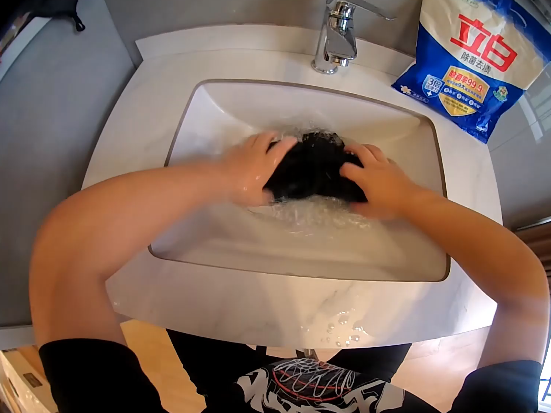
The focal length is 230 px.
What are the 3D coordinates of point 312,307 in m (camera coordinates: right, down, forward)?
(0.042, 0.119, 0.247)

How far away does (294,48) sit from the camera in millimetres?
367

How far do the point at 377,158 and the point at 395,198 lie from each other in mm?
76

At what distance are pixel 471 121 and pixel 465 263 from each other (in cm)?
30.0

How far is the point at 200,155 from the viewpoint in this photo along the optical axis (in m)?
0.391

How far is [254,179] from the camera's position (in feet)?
1.088

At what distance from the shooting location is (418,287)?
251 mm

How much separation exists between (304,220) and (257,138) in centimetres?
16.1

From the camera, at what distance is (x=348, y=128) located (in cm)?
42.7

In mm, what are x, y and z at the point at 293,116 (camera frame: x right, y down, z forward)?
(33, -175, 416)

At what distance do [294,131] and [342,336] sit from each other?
37.4cm

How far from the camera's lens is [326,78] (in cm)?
34.7

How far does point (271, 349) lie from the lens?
56.9cm

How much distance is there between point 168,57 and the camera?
1.213 ft

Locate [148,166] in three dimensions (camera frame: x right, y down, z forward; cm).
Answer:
(-18.3, -6.1, 28.9)

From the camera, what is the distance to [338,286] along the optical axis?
0.256 metres

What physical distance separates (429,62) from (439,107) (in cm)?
9.9

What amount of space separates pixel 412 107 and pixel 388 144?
10.0 centimetres
